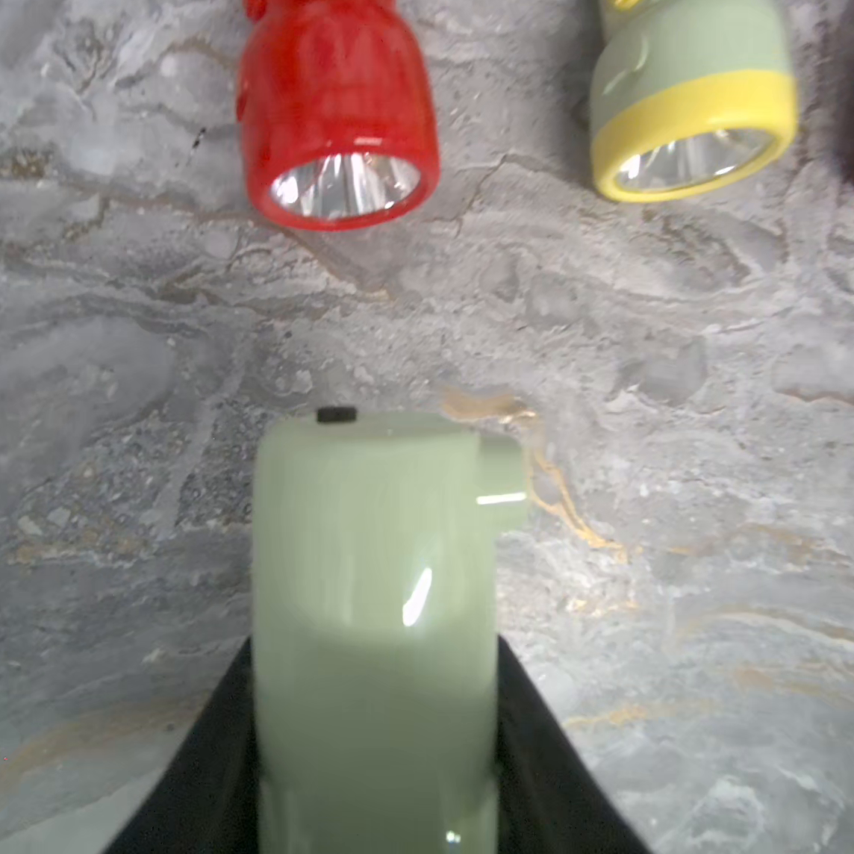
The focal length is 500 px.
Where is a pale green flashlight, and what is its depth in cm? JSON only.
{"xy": [696, 86], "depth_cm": 11.7}
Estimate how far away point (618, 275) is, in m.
0.155
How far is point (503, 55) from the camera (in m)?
0.151
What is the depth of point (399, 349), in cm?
14.4
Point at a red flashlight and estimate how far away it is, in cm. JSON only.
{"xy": [332, 99], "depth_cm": 10.2}
